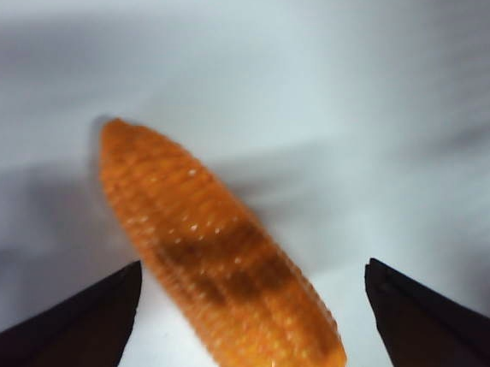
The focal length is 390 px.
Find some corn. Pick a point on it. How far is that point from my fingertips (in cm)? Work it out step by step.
Where the fingertips would meet: pixel (255, 273), depth ~ 13.3 cm
Corn: pixel (257, 314), depth ~ 14.1 cm
Forward = object depth - fingertip depth = 14.1 - 13.3 = 0.8 cm
Right of the fingertips ~ 0.1 cm
Down from the fingertips ~ 1.7 cm
Straight-line distance = sqrt(forward**2 + right**2 + down**2) = sqrt(0.8**2 + 0.1**2 + 1.7**2) = 1.9 cm
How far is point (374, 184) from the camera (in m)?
0.224
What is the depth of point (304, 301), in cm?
14.9
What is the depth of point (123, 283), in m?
0.112
